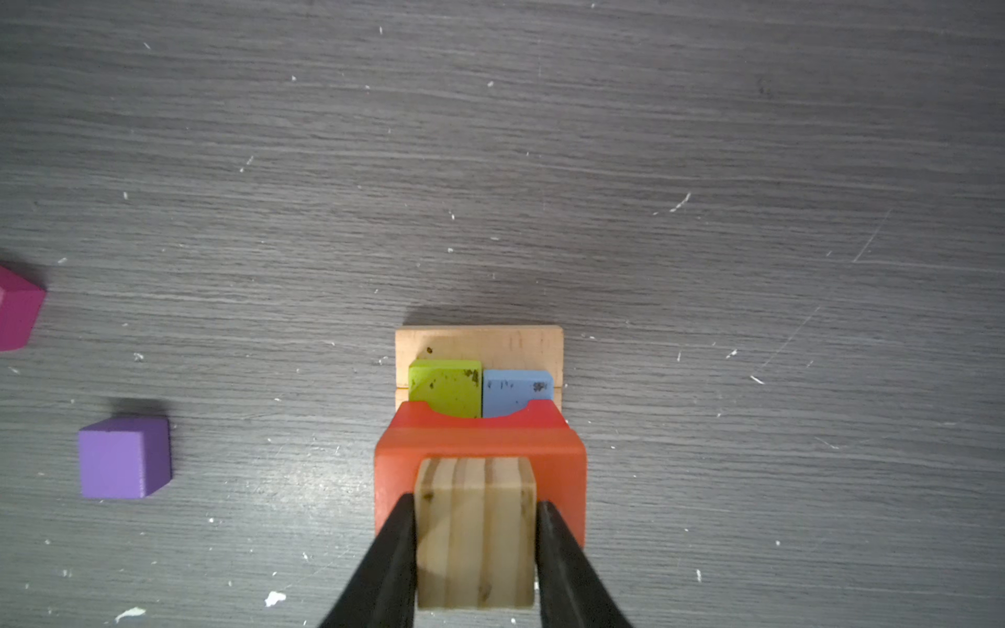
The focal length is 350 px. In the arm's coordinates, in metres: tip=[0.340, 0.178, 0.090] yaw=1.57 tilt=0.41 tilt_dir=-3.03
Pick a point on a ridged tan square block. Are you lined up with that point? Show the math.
Ridged tan square block: pixel (476, 495)
Spot straight below the gripper: (480, 516)
Error right in the image: about 0.000 m
Error up in the image: about 0.012 m
Image right, in the arm's axes = (cos(yaw), sin(yaw)) = (cos(1.57), sin(1.57)) = (0.001, 1.000)
Image up, in the arm's axes = (-sin(yaw), cos(yaw)) = (-1.000, 0.001)
Move = error right * image right + error up * image up = 0.000 * (0.001, 1.000) + 0.012 * (-1.000, 0.001) = (-0.012, 0.000) m
New position = tip + move = (0.340, 0.178) + (-0.012, 0.000) = (0.328, 0.178) m
Length of the move = sqrt((-0.012)^2 + 0.000^2) = 0.012 m
Lined up (within 0.02 m)? 0.012 < 0.02, so yes
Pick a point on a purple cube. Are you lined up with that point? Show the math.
Purple cube: pixel (123, 446)
Spot straight below the gripper: (480, 516)
Error right in the image: about -0.166 m
Error up in the image: about -0.009 m (as if seen from straight overhead; perspective puts the point's pixel above the landing spot)
Image right, in the arm's axes = (cos(yaw), sin(yaw)) = (cos(1.57), sin(1.57)) = (0.001, 1.000)
Image up, in the arm's axes = (-sin(yaw), cos(yaw)) = (-1.000, 0.001)
Move = error right * image right + error up * image up = -0.166 * (0.001, 1.000) + (-0.009) * (-1.000, 0.001) = (0.009, -0.166) m
New position = tip + move = (0.340, 0.178) + (0.009, -0.166) = (0.349, 0.012) m
Length of the move = sqrt(0.009^2 + (-0.166)^2) = 0.166 m
Lined up (within 0.02 m)? 0.166 >= 0.02, so no
